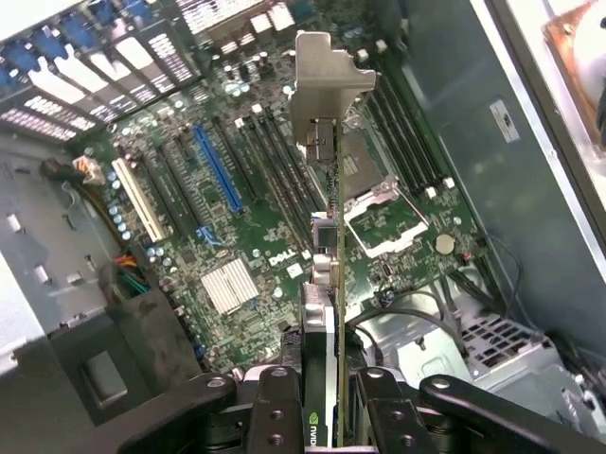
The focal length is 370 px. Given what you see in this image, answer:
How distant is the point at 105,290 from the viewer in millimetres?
301

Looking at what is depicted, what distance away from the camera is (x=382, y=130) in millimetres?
369

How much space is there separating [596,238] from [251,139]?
28.6cm

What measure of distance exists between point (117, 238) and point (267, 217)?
149 mm

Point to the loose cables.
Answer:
(417, 312)

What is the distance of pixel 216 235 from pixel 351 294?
0.484ft

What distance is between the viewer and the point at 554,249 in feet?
0.893

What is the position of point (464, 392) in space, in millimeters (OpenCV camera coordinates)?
(42, 41, 95)

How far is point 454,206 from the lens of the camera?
14.80 inches

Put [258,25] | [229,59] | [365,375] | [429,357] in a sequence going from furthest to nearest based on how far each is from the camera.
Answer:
[229,59] → [258,25] → [429,357] → [365,375]

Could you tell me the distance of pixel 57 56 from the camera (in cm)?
24.9

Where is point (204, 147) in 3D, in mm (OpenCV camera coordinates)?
(-93, -81, 357)

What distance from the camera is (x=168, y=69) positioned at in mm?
322

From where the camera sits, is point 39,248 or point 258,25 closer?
point 39,248

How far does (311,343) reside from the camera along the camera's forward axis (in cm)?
12.9

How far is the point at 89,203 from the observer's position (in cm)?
35.5

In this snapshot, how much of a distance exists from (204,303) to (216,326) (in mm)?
26

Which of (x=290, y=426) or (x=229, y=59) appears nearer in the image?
(x=290, y=426)

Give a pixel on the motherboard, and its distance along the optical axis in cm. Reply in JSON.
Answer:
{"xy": [238, 237], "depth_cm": 37.0}
